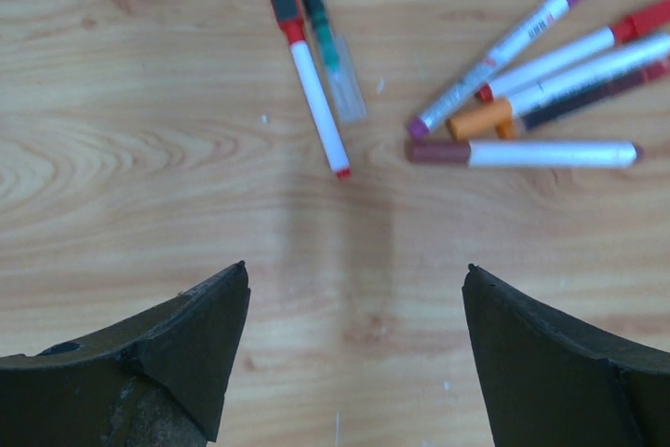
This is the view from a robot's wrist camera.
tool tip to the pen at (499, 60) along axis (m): 0.114
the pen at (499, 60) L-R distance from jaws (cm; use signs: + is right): 7.2
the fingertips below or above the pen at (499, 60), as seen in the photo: below
